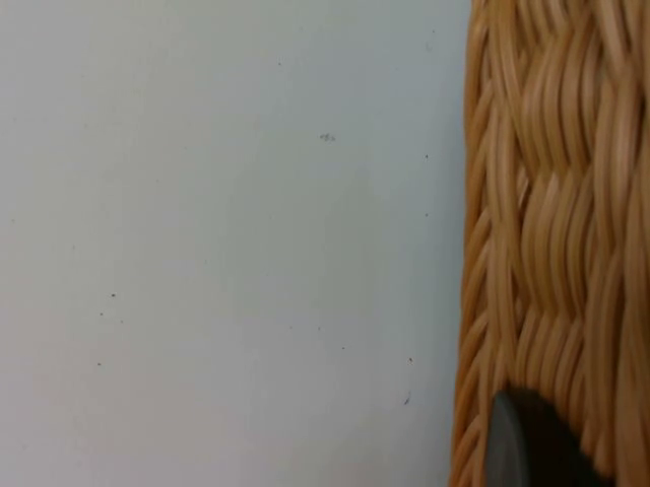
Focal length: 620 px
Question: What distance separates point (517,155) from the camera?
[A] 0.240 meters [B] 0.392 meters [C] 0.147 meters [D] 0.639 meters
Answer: [C] 0.147 meters

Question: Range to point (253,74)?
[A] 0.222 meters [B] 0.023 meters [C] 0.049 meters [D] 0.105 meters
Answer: [A] 0.222 meters

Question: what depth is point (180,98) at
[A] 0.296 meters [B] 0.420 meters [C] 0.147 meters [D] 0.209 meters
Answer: [D] 0.209 meters

